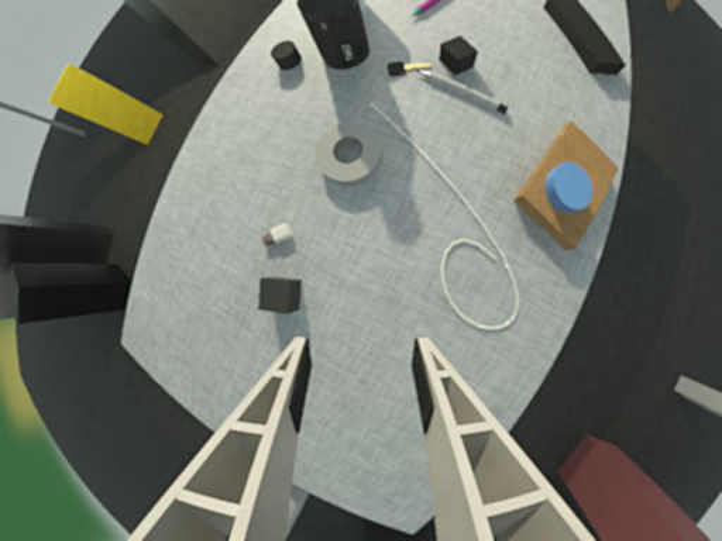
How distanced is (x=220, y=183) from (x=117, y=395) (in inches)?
80.54

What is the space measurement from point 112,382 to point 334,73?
7.313ft

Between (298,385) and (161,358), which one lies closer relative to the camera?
(298,385)

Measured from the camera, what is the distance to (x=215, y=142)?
0.33m

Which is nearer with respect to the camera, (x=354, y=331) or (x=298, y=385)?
(x=298, y=385)

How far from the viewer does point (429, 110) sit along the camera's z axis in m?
0.28

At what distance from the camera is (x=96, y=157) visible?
1.37m

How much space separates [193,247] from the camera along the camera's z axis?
333mm

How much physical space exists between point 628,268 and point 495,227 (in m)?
1.17

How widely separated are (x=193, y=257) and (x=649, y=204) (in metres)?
1.67

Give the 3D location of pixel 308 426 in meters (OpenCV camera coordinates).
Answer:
(-0.064, 0.190, 0.308)

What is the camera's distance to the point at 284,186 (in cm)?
31.1

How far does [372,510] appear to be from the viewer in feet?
0.97

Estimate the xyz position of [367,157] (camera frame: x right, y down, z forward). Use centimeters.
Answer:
(0.6, -11.6, 27.6)

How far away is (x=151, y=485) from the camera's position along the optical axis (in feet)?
4.34

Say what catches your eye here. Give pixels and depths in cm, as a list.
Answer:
- box (536, 193): 24.2 cm
- cap (568, 188): 21.6 cm
- marker (466, 90): 26.5 cm
- plug (277, 234): 29.9 cm
- block (279, 295): 27.6 cm
- key (402, 68): 28.3 cm

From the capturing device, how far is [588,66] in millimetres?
235
